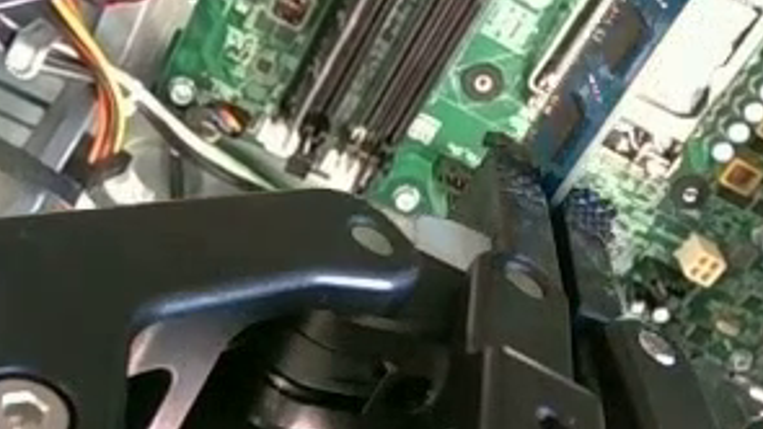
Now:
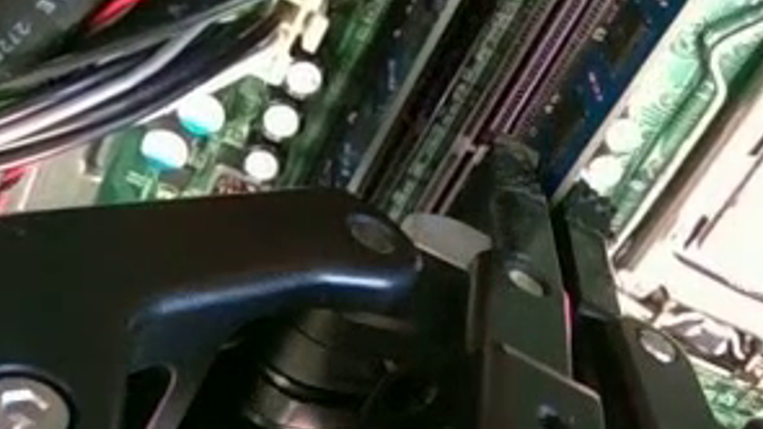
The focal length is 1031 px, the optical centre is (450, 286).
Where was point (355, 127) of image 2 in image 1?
out of view
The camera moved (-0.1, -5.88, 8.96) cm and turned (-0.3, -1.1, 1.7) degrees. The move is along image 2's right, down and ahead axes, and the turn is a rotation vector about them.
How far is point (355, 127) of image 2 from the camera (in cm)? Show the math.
Same point in image 1: out of view, so can't triangulate
Depth by eye ≈ 16.6 cm
